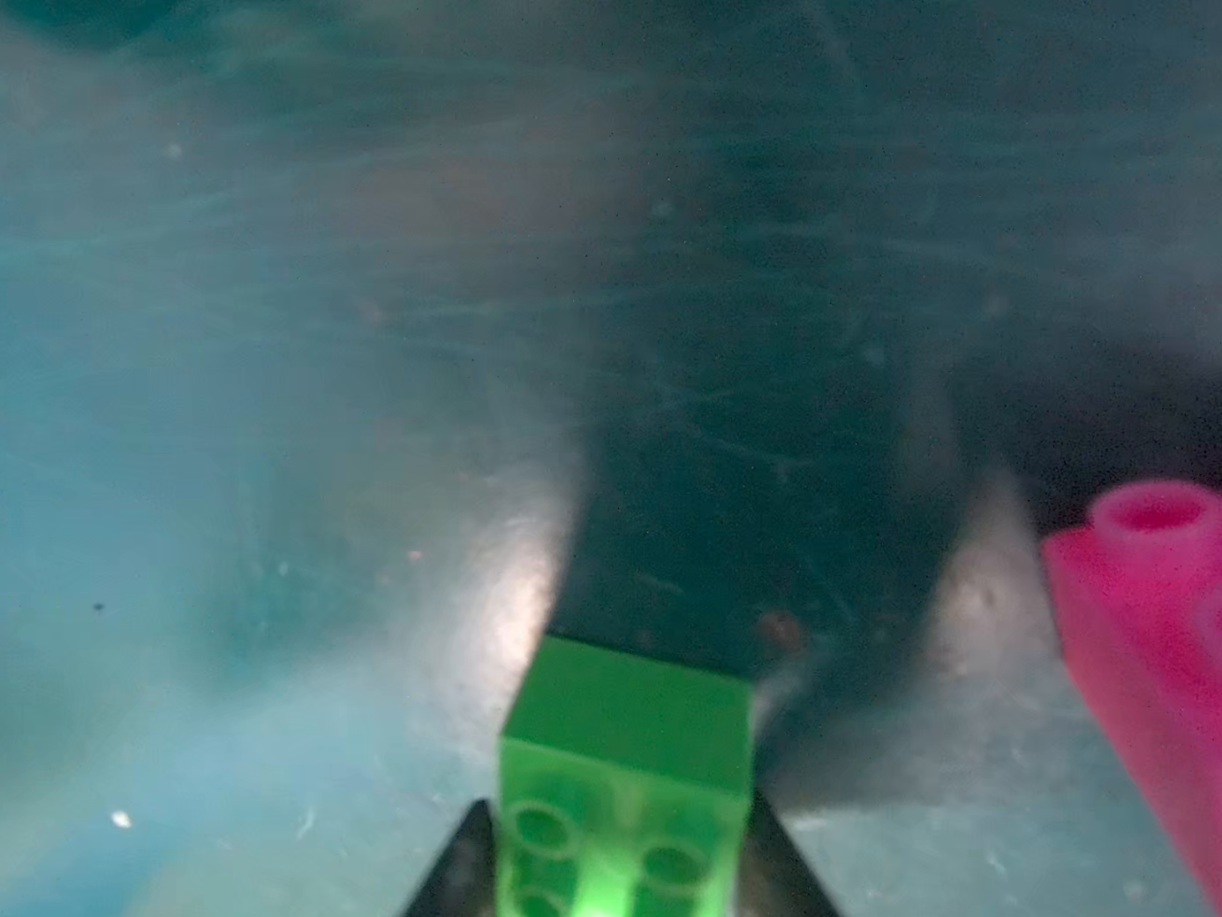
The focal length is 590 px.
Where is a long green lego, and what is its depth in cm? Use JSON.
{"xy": [627, 756], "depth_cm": 7.3}
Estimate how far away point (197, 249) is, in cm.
7.7
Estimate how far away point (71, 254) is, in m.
0.081
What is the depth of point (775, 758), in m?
0.090
